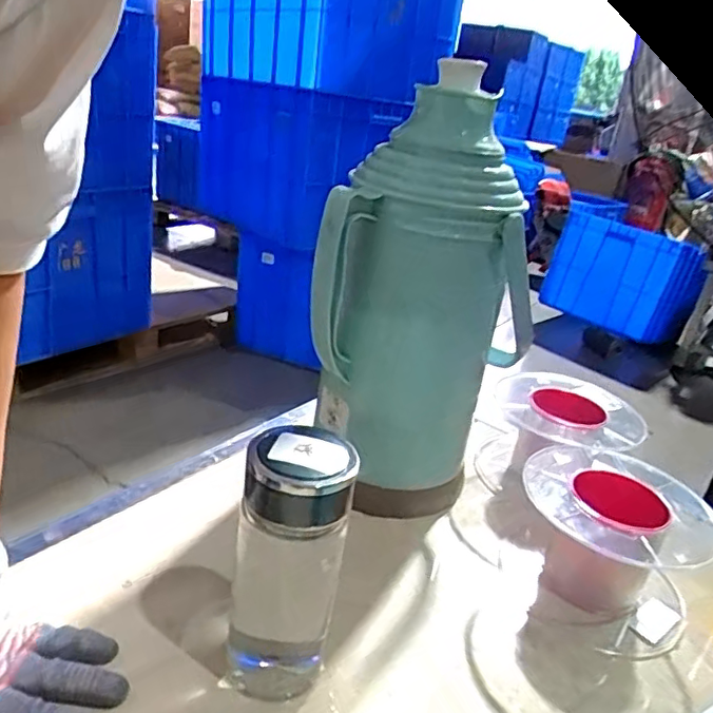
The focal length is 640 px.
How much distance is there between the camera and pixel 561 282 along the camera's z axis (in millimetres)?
2775

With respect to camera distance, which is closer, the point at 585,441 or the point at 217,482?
the point at 585,441

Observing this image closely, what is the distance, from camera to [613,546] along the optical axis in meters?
0.463

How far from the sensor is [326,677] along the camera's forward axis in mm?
433

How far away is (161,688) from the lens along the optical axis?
0.410 metres

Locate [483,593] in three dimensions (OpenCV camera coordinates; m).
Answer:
(0.104, 0.194, 0.520)

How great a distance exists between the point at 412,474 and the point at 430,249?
0.706 feet

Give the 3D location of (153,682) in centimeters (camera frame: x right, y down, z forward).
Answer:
(-13.1, 21.1, 41.2)

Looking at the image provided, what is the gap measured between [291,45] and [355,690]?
1.474 m

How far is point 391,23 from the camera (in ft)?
5.236

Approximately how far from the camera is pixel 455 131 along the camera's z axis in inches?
20.67

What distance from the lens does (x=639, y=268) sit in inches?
100.15

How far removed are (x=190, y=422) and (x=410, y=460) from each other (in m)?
1.184

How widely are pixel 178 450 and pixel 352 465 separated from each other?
4.284 ft

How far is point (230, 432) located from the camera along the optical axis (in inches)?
65.77

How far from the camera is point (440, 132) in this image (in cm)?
53.1

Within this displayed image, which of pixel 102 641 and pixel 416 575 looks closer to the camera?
pixel 102 641

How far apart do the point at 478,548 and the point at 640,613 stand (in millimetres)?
139

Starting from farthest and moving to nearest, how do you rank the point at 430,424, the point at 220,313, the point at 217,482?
the point at 220,313
the point at 217,482
the point at 430,424

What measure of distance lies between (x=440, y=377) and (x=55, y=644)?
365mm

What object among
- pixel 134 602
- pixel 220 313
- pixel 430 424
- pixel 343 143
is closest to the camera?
pixel 134 602

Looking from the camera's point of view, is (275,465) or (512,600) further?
(512,600)

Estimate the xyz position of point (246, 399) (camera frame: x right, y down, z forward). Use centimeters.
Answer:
(-29.9, 11.6, 172.6)
